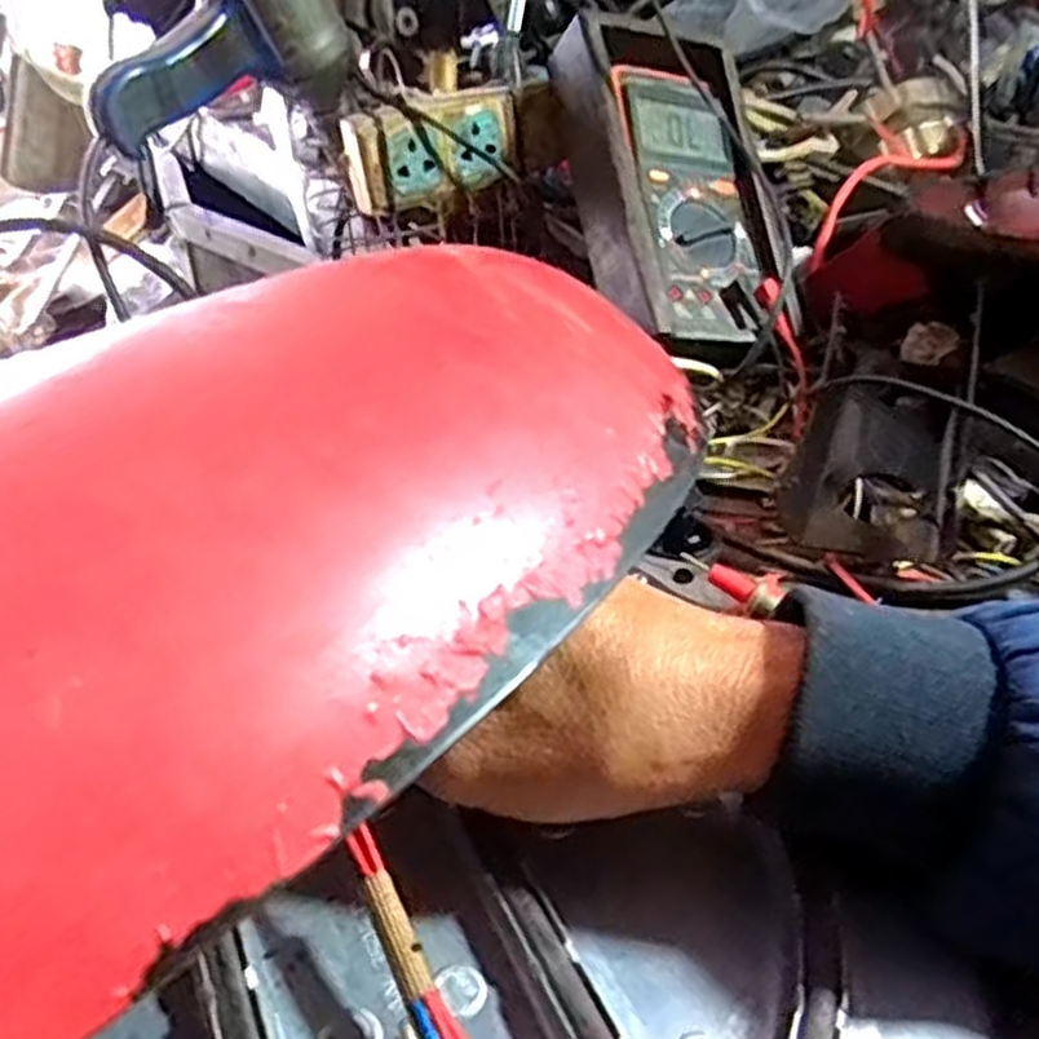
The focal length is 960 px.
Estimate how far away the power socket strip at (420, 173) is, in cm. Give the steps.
Edge pixels: (345, 162), (515, 129)
Physical size ≈ 10.2 cm
Apparent size = √((515 - 345)² + (162 - 129)²) = 173 px
Distance = focal length · physical size / apparent size = 960 · 10.2 / 173 = 56.6 cm
